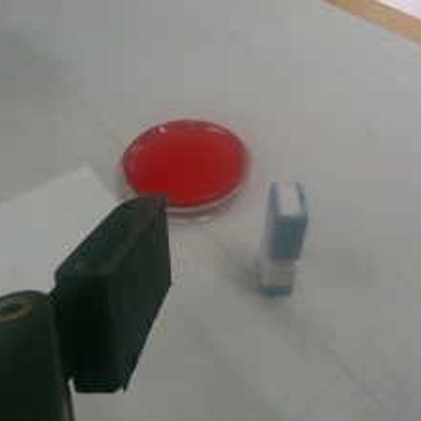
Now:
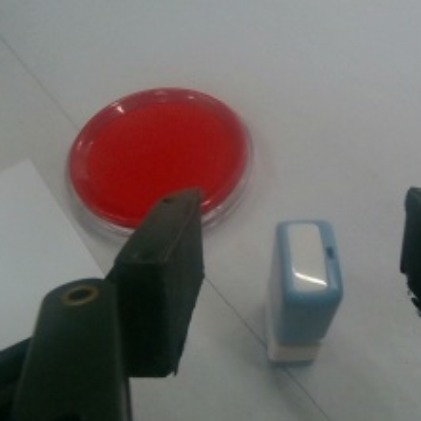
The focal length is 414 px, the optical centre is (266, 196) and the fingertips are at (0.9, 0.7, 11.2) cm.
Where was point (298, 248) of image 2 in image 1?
[284, 197]
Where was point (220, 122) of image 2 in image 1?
[226, 144]
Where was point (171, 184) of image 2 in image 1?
[192, 182]
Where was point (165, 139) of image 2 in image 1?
[188, 153]
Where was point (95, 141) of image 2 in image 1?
[140, 153]
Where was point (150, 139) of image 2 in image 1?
[178, 153]
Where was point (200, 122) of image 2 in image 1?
[210, 143]
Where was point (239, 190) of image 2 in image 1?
[241, 188]
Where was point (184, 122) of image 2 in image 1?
[201, 143]
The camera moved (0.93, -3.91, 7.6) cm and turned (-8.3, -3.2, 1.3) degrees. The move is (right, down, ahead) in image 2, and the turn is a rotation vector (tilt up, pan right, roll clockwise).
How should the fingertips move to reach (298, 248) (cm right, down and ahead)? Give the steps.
Same point in image 1: (284, 197)
Lens distortion: small
Corrected for the turn = (284, 197) rotated by (8.3, 3.2, -1.3) degrees = (307, 136)
Parallax in y = 136 - 248 = -112 px
Pixels from centre = 136 - 196 = -60 px
Depth = (focal length · move down - pixels from centre · move ahead) / parallax = (414 · (-3.91) - (-60) · 7.6) / (-112) = (-1618.74 - (-456)) / (-112) = -1162.74 / (-112) = 10.4 cm
Right of the camera = (x - centre x) · depth / focal length = (298 - 266) · 10.4 / 414 = 0.8 cm
Down from the camera = (y - centre y) · depth / focal length = (248 - 196) · 10.4 / 414 = 1.3 cm
From the fingertips = (right, down, depth) - fingertips = (0.8, 1.3, 10.4) - (0.9, 0.7, 11.2) = (-0.1, 0.6, -0.8) cm
Would the fingertips close on that exact spot? yes
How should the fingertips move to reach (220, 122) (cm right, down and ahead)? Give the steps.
Same point in image 1: (226, 144)
Lens distortion: small
Corrected for the turn = (226, 144) rotated by (8.3, 3.2, -1.3) degrees = (247, 83)
Parallax in y = 83 - 122 = -39 px
Pixels from centre = 83 - 196 = -113 px
Depth = (focal length · move down - pixels from centre · move ahead) / parallax = (414 · (-3.91) - (-113) · 7.6) / (-39) = (-1618.74 - (-858.8)) / (-39) = -759.94 / (-39) = 19.5 cm
Right of the camera = (x - centre x) · depth / focal length = (220 - 266) · 19.5 / 414 = -2.2 cm
Down from the camera = (y - centre y) · depth / focal length = (122 - 196) · 19.5 / 414 = -3.5 cm
From the fingertips = (right, down, depth) - fingertips = (-2.2, -3.5, 19.5) - (0.9, 0.7, 11.2) = (-3.1, -4.2, 8.3) cm
Would the fingertips close on that exact spot? no
